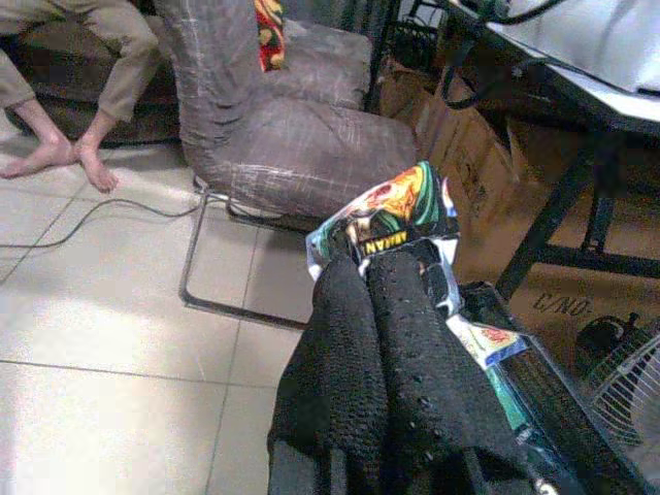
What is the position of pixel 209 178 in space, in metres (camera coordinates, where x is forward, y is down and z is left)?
(0.776, -0.131, 0.231)

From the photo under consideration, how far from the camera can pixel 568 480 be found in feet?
0.311

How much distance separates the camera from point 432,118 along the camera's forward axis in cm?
126.5

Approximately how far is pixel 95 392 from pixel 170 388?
0.144 meters

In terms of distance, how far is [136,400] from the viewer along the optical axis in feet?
2.763

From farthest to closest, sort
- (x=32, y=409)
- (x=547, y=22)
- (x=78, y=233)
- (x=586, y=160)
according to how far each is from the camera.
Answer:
(x=78, y=233) → (x=32, y=409) → (x=547, y=22) → (x=586, y=160)

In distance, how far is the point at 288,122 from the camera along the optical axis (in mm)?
935

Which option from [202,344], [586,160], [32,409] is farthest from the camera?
[202,344]

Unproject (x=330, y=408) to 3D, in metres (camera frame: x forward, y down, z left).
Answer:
(0.057, 0.022, 0.000)

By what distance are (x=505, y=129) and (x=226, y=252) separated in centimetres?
78.2

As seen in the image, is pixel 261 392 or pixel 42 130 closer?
pixel 261 392

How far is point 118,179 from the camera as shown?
131.9 centimetres

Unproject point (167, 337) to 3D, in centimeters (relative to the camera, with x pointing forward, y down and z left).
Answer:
(95.4, 20.3, 38.1)

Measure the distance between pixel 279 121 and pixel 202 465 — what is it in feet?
2.373

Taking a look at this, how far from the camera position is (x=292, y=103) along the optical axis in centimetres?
101.6

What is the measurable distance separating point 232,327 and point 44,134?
868mm

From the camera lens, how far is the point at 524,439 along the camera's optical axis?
103mm

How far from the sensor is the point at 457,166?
100.4 cm

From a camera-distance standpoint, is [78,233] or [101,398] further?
[78,233]

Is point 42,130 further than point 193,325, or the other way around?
point 42,130

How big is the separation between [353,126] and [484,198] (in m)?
0.345

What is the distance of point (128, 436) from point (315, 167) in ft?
2.061

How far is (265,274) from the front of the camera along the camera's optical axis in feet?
3.784
